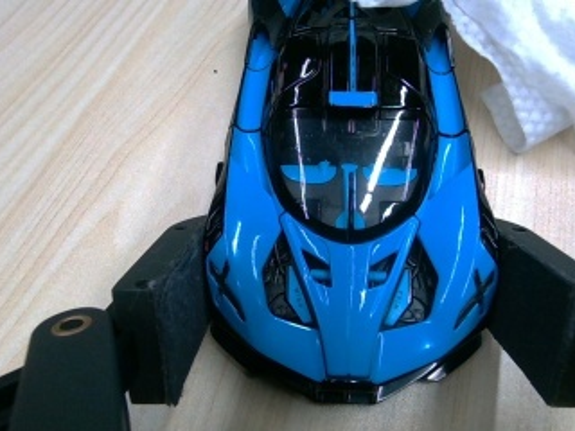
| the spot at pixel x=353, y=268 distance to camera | 7.6 cm |
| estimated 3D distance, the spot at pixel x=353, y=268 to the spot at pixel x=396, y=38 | 5.7 cm |
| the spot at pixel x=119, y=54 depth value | 15.9 cm |
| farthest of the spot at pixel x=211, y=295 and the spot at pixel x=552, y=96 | The spot at pixel x=552, y=96 |
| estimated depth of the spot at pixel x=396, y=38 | 9.2 cm |
